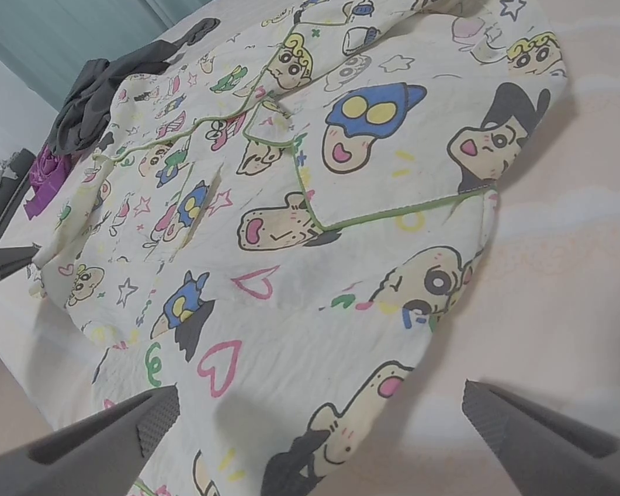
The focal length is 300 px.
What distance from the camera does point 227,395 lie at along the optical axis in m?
0.104

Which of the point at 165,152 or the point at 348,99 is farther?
the point at 165,152

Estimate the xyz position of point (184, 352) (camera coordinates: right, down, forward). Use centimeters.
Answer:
(-5.9, 4.9, 13.2)

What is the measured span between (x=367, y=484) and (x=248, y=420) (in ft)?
0.160

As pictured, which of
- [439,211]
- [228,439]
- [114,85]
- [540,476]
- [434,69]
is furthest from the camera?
[114,85]

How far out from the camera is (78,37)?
1.463m

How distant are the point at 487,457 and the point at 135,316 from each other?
196mm

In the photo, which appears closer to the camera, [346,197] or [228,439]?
[228,439]

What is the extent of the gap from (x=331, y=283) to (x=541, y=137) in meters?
0.121

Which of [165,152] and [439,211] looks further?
[165,152]

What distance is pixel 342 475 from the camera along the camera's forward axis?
9.5cm

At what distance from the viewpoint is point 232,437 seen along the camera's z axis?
0.093 metres

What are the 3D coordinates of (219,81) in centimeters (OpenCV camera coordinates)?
(-10.9, -19.8, 32.3)

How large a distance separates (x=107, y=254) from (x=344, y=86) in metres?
0.250

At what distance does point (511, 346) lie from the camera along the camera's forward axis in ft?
0.292

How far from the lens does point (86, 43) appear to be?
151.1cm

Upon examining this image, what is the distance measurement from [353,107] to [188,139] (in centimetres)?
18.4

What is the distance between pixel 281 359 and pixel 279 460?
36 millimetres

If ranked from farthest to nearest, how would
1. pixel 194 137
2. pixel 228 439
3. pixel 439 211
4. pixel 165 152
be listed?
pixel 165 152, pixel 194 137, pixel 439 211, pixel 228 439

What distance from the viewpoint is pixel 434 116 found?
111mm

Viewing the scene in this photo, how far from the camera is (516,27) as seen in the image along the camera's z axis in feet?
0.459

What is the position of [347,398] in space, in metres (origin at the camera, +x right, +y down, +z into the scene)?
(0.012, 0.050, 0.094)

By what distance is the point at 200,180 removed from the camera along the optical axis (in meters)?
0.221
